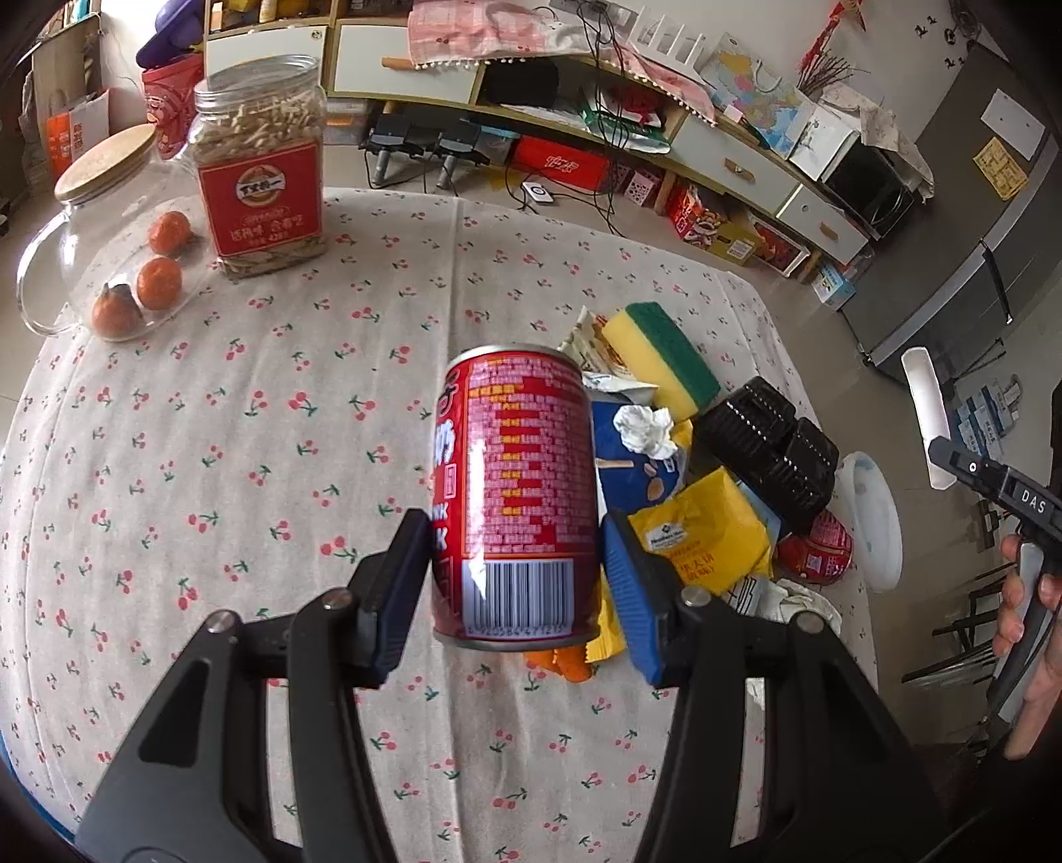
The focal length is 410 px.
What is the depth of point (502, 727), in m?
0.16
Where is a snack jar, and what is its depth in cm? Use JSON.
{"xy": [263, 164], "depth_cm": 17.5}
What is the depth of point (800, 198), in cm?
94.9
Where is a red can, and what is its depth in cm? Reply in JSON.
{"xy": [514, 490], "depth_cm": 10.3}
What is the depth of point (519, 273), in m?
0.32
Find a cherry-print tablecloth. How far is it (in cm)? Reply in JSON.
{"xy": [199, 466], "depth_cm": 17.4}
